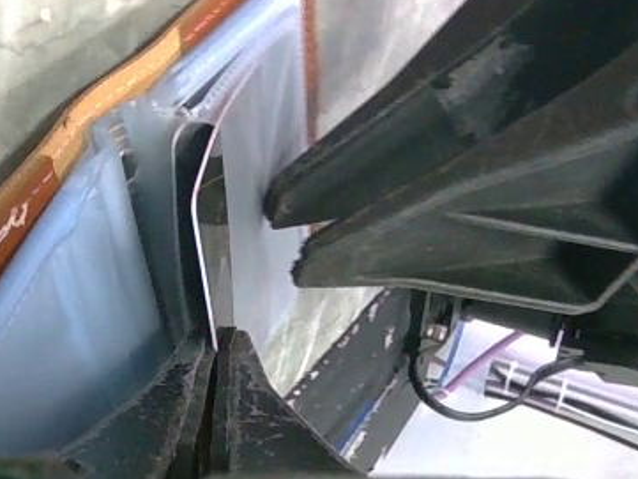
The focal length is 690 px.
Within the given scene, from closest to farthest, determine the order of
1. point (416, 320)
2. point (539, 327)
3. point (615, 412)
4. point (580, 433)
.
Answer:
point (416, 320), point (539, 327), point (615, 412), point (580, 433)

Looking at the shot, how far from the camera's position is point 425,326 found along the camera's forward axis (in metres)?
0.382

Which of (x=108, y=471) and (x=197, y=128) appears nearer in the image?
(x=108, y=471)

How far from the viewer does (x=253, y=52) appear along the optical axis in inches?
6.00

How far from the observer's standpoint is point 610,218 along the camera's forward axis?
0.169 metres

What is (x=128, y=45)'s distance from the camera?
0.132 meters

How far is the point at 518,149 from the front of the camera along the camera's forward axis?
14.5 cm

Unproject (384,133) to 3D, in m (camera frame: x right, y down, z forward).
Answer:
(0.015, -0.025, 0.166)

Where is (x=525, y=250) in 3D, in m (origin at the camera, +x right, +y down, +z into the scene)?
(0.051, 0.003, 0.179)

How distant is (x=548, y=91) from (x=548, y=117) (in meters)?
0.034

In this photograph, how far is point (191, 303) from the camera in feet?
0.452

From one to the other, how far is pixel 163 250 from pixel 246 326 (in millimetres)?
43

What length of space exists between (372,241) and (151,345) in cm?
5.3

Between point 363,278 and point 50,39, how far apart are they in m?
0.086

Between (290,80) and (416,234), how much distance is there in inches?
1.95

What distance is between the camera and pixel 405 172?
178mm

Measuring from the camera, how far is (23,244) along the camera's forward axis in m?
0.107

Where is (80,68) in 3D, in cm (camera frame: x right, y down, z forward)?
(-4.3, -3.1, 12.2)

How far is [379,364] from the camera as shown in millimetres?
350

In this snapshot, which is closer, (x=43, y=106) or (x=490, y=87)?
(x=43, y=106)

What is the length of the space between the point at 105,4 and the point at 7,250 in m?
0.049

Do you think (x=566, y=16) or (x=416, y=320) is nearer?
(x=566, y=16)

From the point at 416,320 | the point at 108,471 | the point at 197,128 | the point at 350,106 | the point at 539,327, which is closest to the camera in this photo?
the point at 108,471
